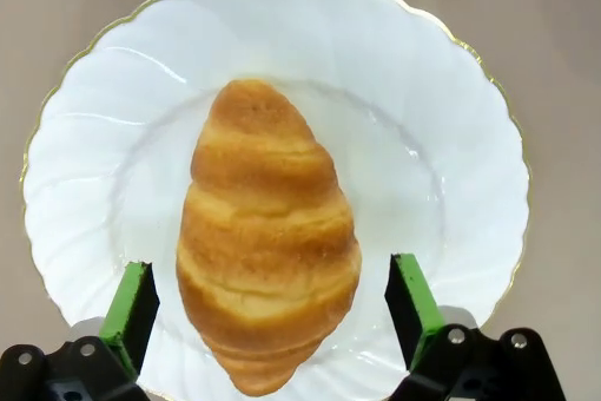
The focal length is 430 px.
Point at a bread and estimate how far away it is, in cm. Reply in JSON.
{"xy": [269, 250], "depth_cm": 13.3}
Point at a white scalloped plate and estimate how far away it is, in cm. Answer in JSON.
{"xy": [416, 126], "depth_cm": 14.8}
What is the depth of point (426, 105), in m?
0.144
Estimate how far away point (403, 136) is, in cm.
15.0
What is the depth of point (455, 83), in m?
0.139
